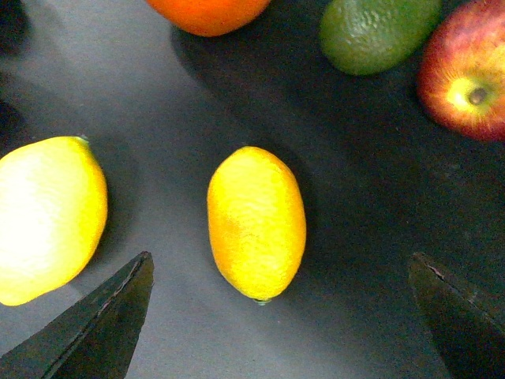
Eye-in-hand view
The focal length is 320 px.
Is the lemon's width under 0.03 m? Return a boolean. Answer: false
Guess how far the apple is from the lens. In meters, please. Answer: 0.159
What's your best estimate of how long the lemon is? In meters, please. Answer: 0.082
